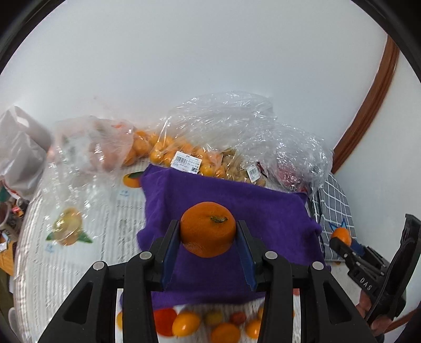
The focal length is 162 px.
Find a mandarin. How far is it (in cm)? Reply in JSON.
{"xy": [208, 227], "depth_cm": 10.6}
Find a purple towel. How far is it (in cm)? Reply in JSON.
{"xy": [236, 211], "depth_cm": 31.4}
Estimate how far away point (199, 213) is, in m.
0.11
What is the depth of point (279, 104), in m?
0.39
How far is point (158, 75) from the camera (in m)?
0.28
